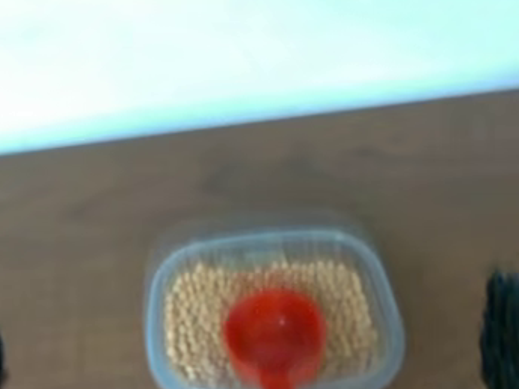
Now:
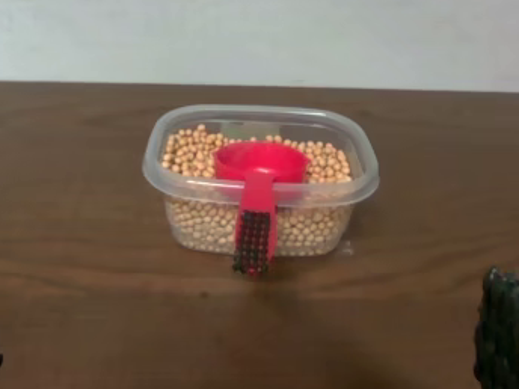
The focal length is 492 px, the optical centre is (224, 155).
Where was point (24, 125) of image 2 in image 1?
[1, 231]
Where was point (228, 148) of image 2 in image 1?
[235, 312]
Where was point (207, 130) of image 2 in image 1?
[206, 266]
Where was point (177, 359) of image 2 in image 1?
out of view
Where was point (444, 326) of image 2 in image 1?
out of view
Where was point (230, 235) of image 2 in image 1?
out of view
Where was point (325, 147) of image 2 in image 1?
[337, 269]
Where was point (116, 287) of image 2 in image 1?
out of view
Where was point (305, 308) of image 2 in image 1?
out of view
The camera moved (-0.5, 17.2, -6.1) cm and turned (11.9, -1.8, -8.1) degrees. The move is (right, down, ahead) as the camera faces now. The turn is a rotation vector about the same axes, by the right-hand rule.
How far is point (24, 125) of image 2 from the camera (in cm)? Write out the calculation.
Same point in image 1: (1, 231)
Lens distortion: small
With the camera's turn undone = (1, 231) rotated by (-11.9, 1.8, 8.1) degrees = (-7, 305)
Disparity in y = 305 − 125 = 180 px
Pixels from centre = 305 − 155 = 150 px
Depth = (focal length × move down − pixels from centre × move ahead) / disparity = (492 × 17.2 − 150 × (-6.1)) / 180 = (8462.4 − (-915)) / 180 = 9377.4 / 180 = 52.1 cm
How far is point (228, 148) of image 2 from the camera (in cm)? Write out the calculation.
Same point in image 1: (235, 312)
Lens distortion: small
With the camera's turn undone = (235, 312) rotated by (-11.9, 1.8, 8.1) degrees = (220, 435)
Disparity in y = 435 − 148 = 287 px
Pixels from centre = 435 − 155 = 280 px
Depth = (focal length × move down − pixels from centre × move ahead) / disparity = (492 × 17.2 − 280 × (-6.1)) / 287 = (8462.4 − (-1708)) / 287 = 10170.4 / 287 = 35.4 cm
